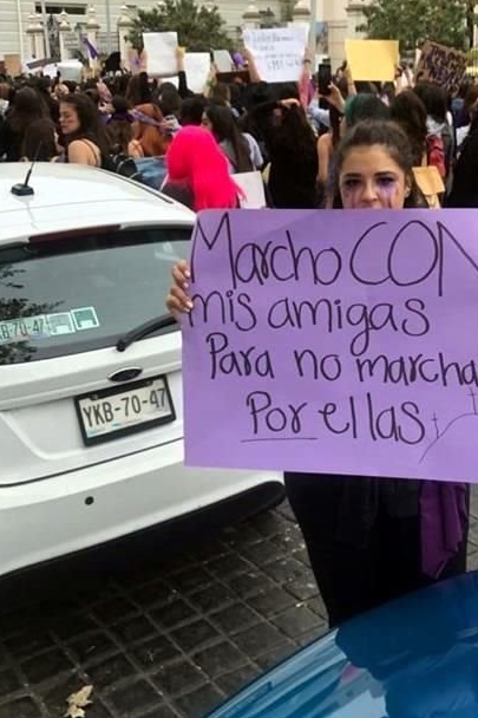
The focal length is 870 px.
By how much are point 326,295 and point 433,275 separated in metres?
0.27

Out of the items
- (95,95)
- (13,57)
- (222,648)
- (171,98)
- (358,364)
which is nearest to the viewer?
(358,364)

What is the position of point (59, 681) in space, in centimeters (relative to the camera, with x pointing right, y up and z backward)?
(-66, -118, -337)

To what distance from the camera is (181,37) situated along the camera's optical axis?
53.0m

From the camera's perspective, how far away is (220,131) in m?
7.22

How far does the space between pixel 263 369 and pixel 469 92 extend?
8712mm

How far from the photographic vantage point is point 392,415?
2.11 meters

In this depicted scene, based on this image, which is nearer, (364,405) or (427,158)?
(364,405)

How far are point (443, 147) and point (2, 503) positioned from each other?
18.9 feet

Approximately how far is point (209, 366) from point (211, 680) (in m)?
1.61

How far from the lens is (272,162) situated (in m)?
7.09

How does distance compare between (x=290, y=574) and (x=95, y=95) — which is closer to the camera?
(x=290, y=574)

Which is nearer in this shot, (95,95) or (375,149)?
(375,149)

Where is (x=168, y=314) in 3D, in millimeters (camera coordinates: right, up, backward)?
(-271, 172, -3380)

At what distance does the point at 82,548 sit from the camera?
3.16 m

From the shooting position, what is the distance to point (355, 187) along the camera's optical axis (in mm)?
2323

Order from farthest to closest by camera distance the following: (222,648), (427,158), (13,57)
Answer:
(13,57) > (427,158) > (222,648)

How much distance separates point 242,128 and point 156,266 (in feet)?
18.7

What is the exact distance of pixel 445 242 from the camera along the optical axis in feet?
6.53

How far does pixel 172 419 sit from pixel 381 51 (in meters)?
8.26

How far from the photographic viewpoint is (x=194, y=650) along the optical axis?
3.52 m

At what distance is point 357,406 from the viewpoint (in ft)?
7.02

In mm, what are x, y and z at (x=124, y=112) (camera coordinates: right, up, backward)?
(-1253, 2689, -9446)
